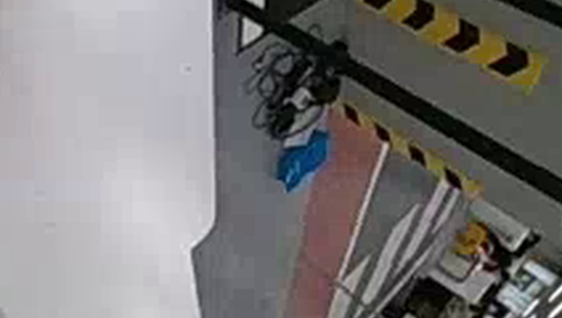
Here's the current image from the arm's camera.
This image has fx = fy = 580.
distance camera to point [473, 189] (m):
2.557
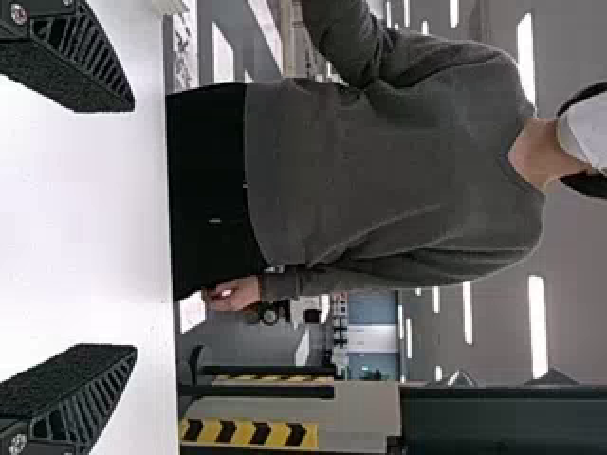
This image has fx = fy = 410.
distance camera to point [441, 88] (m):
0.737
